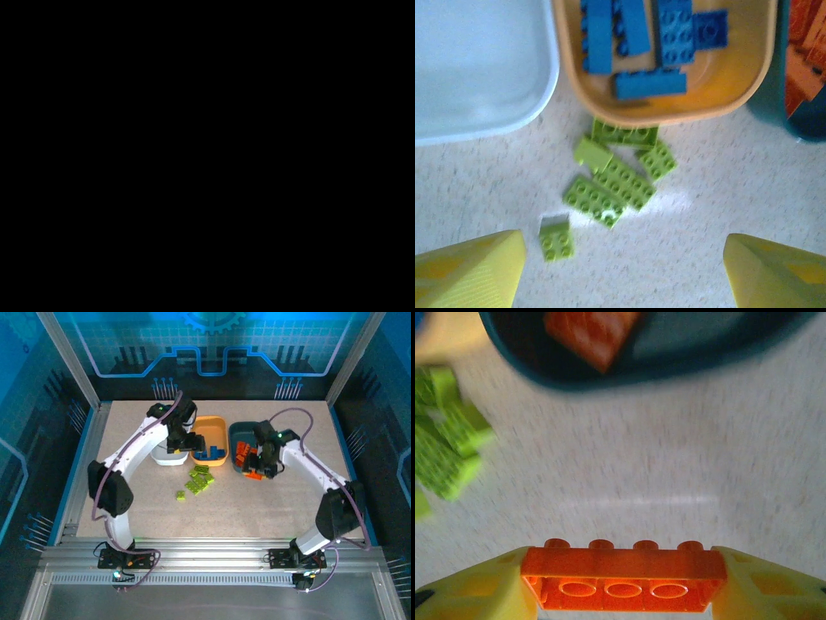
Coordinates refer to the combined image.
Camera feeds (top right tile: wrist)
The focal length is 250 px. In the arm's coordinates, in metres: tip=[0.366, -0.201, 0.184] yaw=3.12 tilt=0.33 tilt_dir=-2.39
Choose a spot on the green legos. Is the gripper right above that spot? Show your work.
Green legos: at (617, 180)
Spot straight below the gripper: (587, 155)
Gap right in the picture ~ 0.031 m
Gap up in the picture ~ -0.031 m
Picture right, in the arm's axes = (cos(yaw), sin(yaw)) = (cos(3.12), sin(3.12)) = (-1.000, 0.022)
Picture up, in the arm's axes = (-sin(yaw), cos(yaw)) = (-0.022, -1.000)
Move = gap right * picture right + gap up * picture up = 0.031 * (-1.000, 0.022) + (-0.031) * (-0.022, -1.000) = (-0.030, 0.032) m
Goal = tip + move = (0.366, -0.201) + (-0.030, 0.032) = (0.336, -0.169) m
Distance to move = sqrt((-0.030)**2 + 0.032**2) = 0.044 m
Lined up (within 0.02 m)? 0.044 >= 0.02, so no
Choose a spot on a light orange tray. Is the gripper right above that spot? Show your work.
Light orange tray: at (736, 84)
Spot straight below the gripper: (587, 155)
Gap right in the picture ~ 0.132 m
Gap up in the picture ~ 0.062 m
Picture right, in the arm's axes = (cos(yaw), sin(yaw)) = (cos(3.12), sin(3.12)) = (-1.000, 0.022)
Picture up, in the arm's axes = (-sin(yaw), cos(yaw)) = (-0.022, -1.000)
Move = gap right * picture right + gap up * picture up = 0.132 * (-1.000, 0.022) + 0.062 * (-0.022, -1.000) = (-0.133, -0.059) m
Goal = tip + move = (0.366, -0.201) + (-0.133, -0.059) = (0.233, -0.260) m
Distance to move = sqrt((-0.133)**2 + (-0.059)**2) = 0.145 m
Lined up (within 0.02 m)? 0.145 >= 0.02, so no
